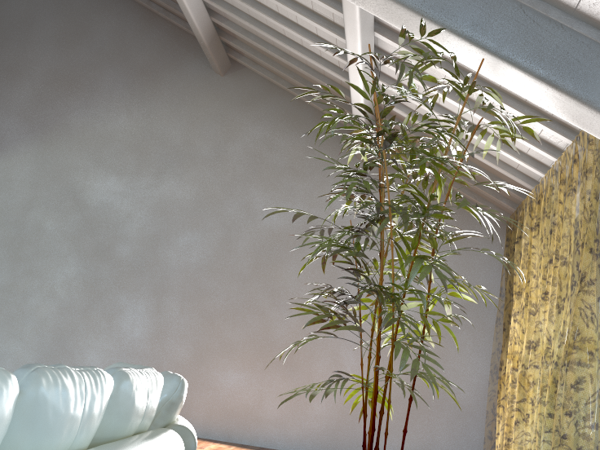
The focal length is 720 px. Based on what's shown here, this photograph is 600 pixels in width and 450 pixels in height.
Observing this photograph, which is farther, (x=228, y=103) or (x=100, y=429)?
(x=228, y=103)

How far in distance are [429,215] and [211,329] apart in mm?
5071

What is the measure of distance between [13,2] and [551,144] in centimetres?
689

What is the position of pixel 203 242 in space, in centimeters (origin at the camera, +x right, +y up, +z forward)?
(-109, -20, 811)

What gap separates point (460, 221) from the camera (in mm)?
7866

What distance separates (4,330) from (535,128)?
20.0 ft

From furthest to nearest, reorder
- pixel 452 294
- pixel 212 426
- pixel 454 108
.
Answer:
pixel 212 426 > pixel 454 108 > pixel 452 294

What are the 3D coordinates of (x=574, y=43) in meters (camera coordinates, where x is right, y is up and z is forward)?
(1.31, 0.86, 3.46)

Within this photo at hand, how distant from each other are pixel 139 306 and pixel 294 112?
2.81 m

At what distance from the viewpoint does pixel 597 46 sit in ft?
11.3

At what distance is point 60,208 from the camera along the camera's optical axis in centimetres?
837

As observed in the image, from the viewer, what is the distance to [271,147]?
8.27 meters

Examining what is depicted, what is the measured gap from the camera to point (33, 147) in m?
8.57

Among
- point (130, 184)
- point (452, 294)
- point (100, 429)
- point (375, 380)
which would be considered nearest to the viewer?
point (100, 429)

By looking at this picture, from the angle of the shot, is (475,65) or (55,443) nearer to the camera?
(55,443)

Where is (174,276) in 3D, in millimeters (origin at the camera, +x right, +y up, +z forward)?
(-1399, -578, 8062)

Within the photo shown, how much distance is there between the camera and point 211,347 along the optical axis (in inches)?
309

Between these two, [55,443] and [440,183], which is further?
[440,183]

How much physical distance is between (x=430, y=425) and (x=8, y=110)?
20.0 feet

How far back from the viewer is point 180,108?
8479 millimetres

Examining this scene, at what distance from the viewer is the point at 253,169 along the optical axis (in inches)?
324

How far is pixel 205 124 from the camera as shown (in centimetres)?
841

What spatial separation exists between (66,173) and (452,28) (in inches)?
238
